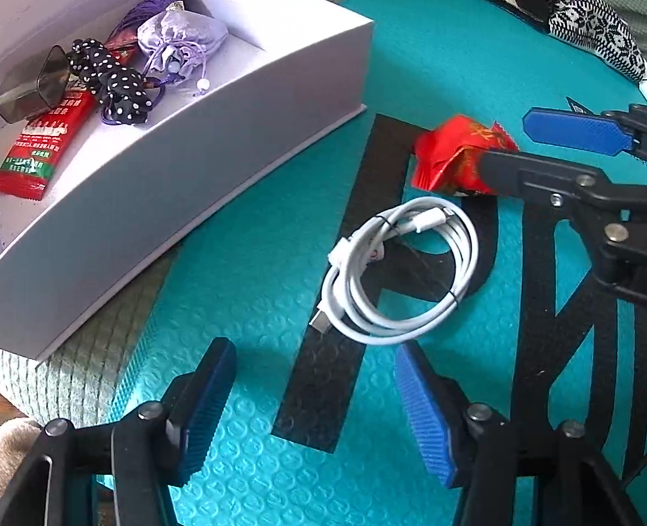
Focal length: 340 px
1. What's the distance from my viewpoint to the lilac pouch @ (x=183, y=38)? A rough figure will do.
About 17 cm from the camera.
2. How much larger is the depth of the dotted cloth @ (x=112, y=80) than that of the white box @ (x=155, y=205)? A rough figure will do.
Just about 3 cm.
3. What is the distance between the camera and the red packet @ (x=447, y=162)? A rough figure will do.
Estimated at 14 cm.
